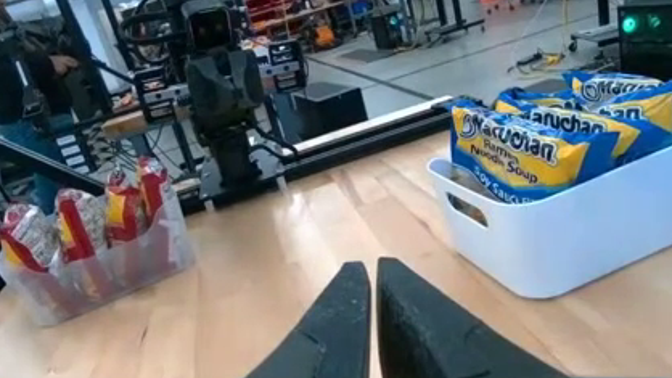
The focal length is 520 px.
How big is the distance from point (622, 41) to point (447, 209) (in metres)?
3.03

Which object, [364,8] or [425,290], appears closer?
[425,290]

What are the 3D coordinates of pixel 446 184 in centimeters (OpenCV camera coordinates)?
(8.8, -0.4, 42.4)

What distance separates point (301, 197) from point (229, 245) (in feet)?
0.42

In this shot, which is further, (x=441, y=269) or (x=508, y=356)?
(x=441, y=269)

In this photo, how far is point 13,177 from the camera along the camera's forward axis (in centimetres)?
70.7

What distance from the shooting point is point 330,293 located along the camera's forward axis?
0.09 metres

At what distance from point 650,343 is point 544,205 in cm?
9.8

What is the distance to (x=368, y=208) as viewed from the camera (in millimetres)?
593

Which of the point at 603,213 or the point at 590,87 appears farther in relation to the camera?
the point at 590,87

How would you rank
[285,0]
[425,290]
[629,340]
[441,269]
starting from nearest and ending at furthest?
[425,290] < [629,340] < [441,269] < [285,0]

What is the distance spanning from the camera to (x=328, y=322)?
0.249 feet

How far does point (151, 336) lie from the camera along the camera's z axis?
1.505 ft

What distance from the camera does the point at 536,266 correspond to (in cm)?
36.0

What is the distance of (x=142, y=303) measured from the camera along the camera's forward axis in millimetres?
526

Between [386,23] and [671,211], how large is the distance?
4319 mm

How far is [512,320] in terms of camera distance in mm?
354

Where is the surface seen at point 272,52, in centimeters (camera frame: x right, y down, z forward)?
(-7.1, -15.2, 58.6)

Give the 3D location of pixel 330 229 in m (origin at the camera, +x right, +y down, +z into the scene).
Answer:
(-0.006, 0.044, 0.567)

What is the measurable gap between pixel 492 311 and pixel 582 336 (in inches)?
2.44

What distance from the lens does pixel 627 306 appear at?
34.0 cm

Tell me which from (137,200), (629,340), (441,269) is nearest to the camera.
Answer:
(629,340)

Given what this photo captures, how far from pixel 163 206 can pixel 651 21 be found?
9.784 ft
